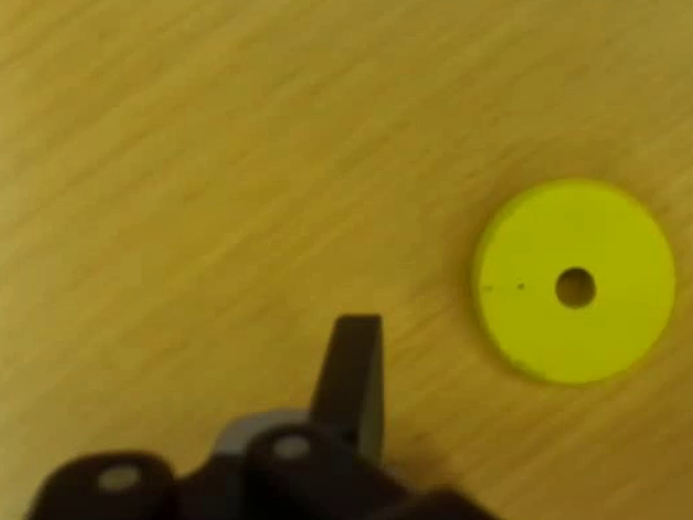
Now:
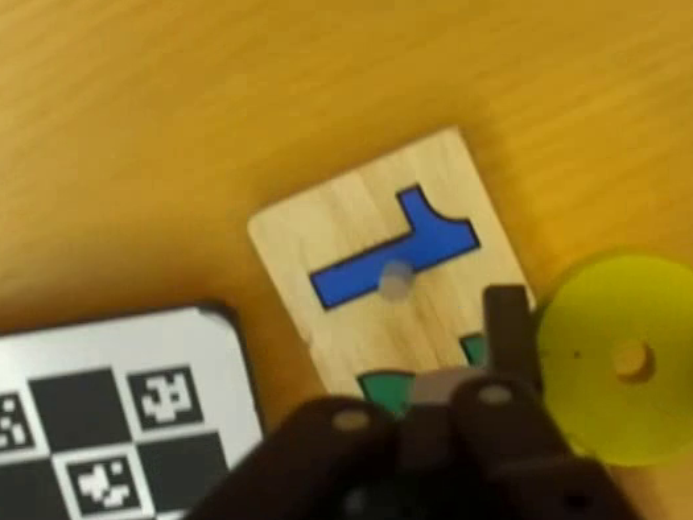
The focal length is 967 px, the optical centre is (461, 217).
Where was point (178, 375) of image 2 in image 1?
out of view
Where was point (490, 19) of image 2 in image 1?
[420, 374]
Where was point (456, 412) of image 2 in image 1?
on the gripper
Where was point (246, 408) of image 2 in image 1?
out of view
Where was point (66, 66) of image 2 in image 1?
out of view
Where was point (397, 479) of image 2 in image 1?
on the gripper
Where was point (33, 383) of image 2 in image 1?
out of view
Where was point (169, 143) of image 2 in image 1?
out of view
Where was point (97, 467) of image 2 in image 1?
out of view
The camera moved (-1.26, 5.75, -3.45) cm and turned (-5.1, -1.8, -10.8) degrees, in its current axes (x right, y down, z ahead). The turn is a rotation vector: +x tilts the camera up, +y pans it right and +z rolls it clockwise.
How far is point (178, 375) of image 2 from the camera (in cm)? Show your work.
Match in image 1: out of view, so can't triangulate
Depth ≈ 22.1 cm
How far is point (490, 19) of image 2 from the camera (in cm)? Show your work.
Match in image 1: (420, 374)
Lens distortion: small
Corrected for the turn = (420, 374) rotated by (5.1, 1.8, 10.8) degrees = (430, 280)
Disparity in y = 280 - 19 = 261 px
Pixels from centre = 280 - 217 = 63 px
Depth = (focal length · move down - pixels from centre · move ahead) / disparity = (967 · 5.75 - 63 · (-3.45)) / 261 = (5560.25 - (-217.35)) / 261 = 5777.6 / 261 = 22.1 cm
